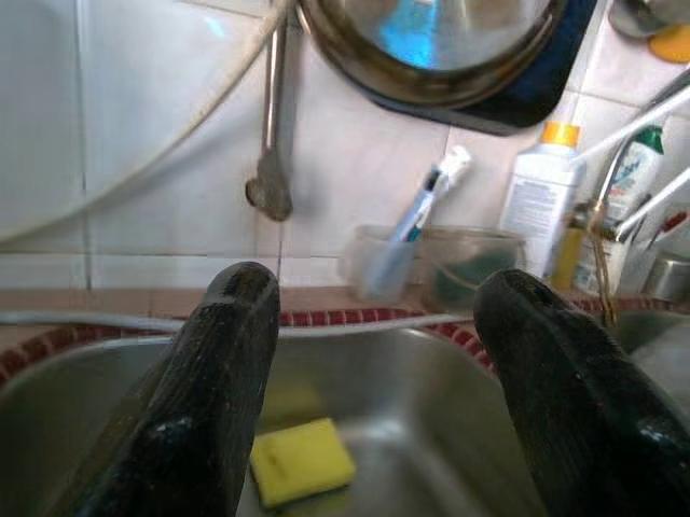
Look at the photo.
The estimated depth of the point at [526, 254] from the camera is 521 millimetres.
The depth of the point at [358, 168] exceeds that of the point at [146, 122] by 97 millimetres.
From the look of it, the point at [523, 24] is 403 millimetres from the camera.
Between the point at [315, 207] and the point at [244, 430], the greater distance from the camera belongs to the point at [315, 207].
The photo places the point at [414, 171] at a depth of 521 millimetres.
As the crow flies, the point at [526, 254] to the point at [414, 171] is 168 millimetres.
